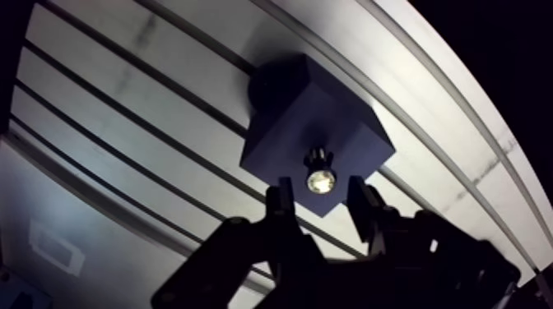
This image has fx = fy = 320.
camera range to the dark blue block at [304, 115]: 186 mm
Euclidean distance the dark blue block at [304, 115] to pixel [345, 112]: 24 mm
pixel [72, 167] camera distance: 314 mm
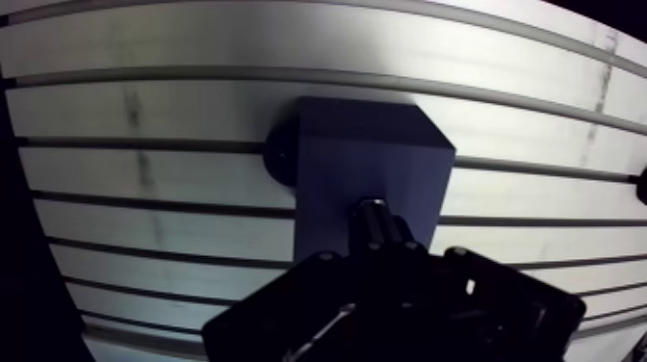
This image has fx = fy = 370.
camera range to the dark blue block at [371, 159]: 167 mm
Euclidean distance pixel [334, 33] to the dark blue block at [371, 159]: 87 mm
pixel [334, 33] camera distance: 204 mm
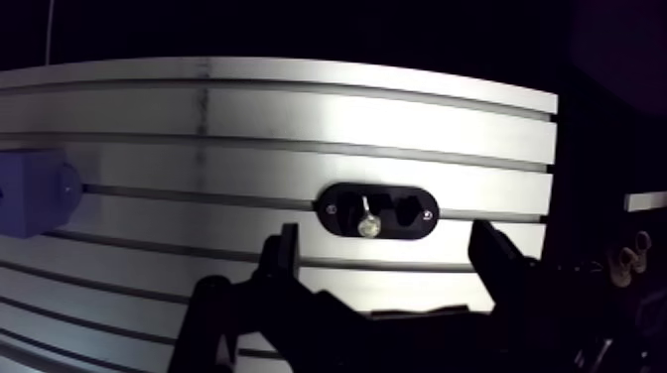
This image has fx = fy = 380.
camera range to the small silver bolt at [369, 220]: 274 mm
Euclidean distance the slotted table at [249, 108] to the small silver bolt at [369, 220]: 137 mm
the slotted table at [249, 108] camera distance: 312 mm
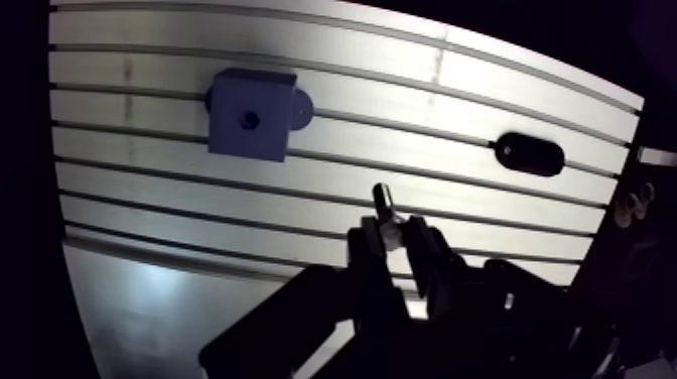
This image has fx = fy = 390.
camera range to the blue block at [250, 114]: 354 mm
Euclidean distance the blue block at [250, 114] to the bolt at [383, 200]: 198 mm
pixel [497, 187] camera distance: 460 mm
